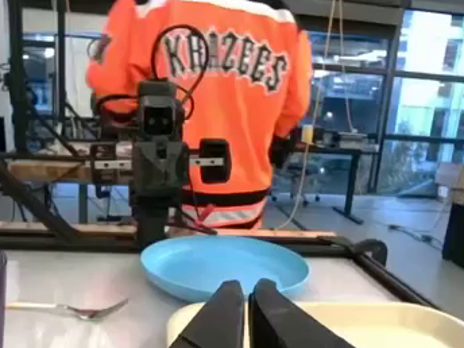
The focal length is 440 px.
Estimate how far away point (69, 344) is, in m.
0.450
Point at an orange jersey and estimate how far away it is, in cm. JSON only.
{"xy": [228, 18], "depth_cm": 81.9}
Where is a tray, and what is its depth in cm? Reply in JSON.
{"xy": [413, 336], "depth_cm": 51.1}
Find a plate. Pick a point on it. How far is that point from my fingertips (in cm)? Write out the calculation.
Where the fingertips would meet: pixel (255, 307), depth ≈ 10.9 cm
Plate: pixel (189, 262), depth ≈ 69.4 cm
Ahead = object depth − fingertip depth = 69.4 − 10.9 = 58.5 cm
Right of the fingertips ≈ -4.7 cm
Down from the fingertips ≈ 2.8 cm
Straight-line distance = √(ahead² + right² + down²) = √(58.5² + (-4.7)² + 2.8²) = 58.8 cm
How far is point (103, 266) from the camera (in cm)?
66.5
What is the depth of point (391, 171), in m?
5.006
